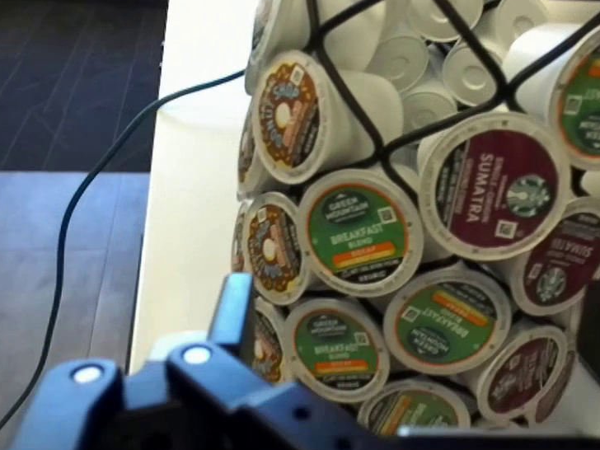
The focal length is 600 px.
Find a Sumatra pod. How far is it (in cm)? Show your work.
Pixel: (496, 185)
Opposite edges: (419, 186), (569, 186)
Apparent span = 569 − 419 = 150 px
Physical span ≈ 4.8 cm
Depth = focal length × physical span / apparent span = 600 × 4.8 / 150 = 19.2 cm
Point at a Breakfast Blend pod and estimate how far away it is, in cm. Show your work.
Pixel: (445, 320)
Opposite edges: (385, 343), (508, 300)
Apparent span = √((508 − 385)² + (343 − 300)²) = 130 px
Physical span ≈ 4.9 cm
Depth = focal length × physical span / apparent span = 600 × 4.9 / 130 = 22.6 cm
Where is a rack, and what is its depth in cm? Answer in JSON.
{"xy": [505, 90], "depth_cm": 19.7}
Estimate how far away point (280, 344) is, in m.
0.280
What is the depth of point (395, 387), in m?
0.254
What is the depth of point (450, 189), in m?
0.198
